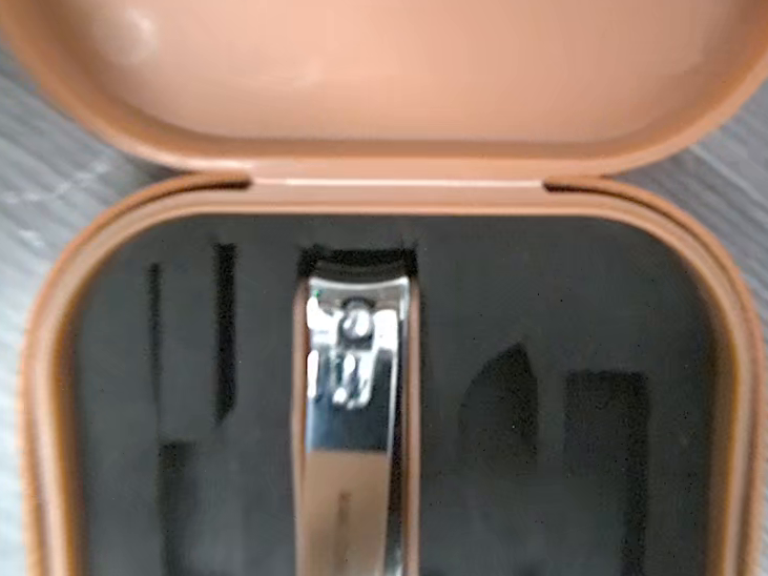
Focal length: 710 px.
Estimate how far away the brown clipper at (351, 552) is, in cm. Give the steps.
True span ≈ 1.8 cm
Edges: (295, 552), (417, 553)
Apparent span = √((417 - 295)² + (553 - 552)²) = 122 px
Depth = focal length · true span / apparent span = 710 · 1.8 / 122 = 10.5 cm
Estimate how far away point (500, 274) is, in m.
0.100
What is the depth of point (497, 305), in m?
0.101
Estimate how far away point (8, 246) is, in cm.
11.6
